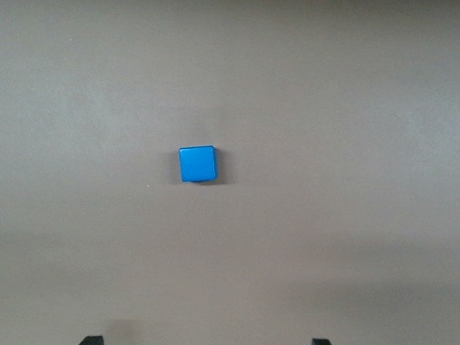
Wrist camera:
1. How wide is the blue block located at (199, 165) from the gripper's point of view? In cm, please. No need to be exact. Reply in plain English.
Measured across, the blue block located at (199, 165) comes to 5 centimeters.
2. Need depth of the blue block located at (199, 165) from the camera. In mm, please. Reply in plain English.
The estimated depth of the blue block located at (199, 165) from the camera is 512 millimeters.
